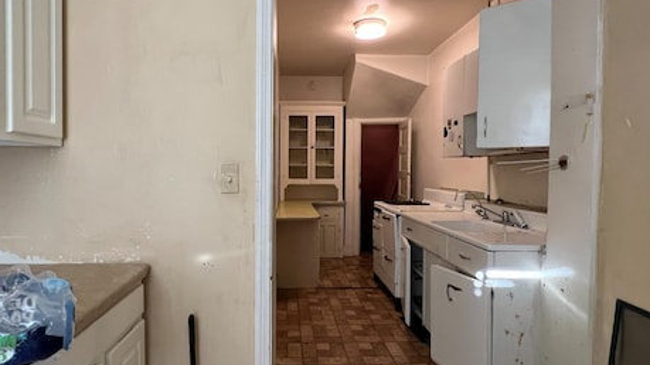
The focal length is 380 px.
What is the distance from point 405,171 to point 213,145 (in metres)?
3.96

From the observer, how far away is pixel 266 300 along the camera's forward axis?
1461mm

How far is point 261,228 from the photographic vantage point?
1447 millimetres

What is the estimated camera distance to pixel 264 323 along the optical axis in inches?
57.5

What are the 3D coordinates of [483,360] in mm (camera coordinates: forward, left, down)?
(2005, -789, 893)

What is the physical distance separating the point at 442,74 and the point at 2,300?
4165mm

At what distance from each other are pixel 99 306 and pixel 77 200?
0.55 meters

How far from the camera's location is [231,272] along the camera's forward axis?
4.78 ft

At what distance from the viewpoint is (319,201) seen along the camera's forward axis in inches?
213

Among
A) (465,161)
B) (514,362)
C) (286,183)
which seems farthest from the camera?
(286,183)

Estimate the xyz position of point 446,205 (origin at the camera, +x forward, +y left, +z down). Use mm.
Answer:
(3765, -1149, 221)

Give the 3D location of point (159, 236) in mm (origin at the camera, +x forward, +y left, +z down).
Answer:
(1425, 635, 207)

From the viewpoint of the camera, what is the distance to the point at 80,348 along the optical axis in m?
0.97

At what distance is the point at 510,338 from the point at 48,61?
2328 millimetres

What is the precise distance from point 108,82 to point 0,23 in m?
0.38

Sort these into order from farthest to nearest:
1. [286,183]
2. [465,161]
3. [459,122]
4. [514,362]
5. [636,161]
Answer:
[286,183]
[465,161]
[459,122]
[514,362]
[636,161]

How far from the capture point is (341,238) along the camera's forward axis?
545 cm

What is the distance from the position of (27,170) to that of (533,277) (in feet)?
7.51

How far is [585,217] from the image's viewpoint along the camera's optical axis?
5.38ft

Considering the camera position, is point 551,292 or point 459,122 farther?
point 459,122

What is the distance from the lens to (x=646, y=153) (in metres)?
1.36

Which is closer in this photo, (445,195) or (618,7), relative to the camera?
(618,7)

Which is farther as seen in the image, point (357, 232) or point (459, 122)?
point (357, 232)
